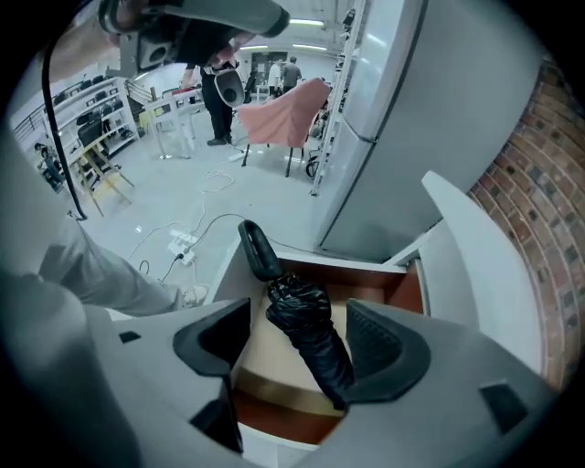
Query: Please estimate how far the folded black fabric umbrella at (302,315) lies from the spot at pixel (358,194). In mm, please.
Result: 491 millimetres.
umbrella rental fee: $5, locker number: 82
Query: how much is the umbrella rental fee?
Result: the umbrella rental fee is $5.
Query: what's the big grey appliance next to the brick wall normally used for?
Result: keeping food cold
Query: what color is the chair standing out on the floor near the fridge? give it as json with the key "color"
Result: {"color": "pink"}
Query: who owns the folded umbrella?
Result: i can't tell who owns it from the photo.
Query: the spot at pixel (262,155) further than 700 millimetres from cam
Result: Yes.
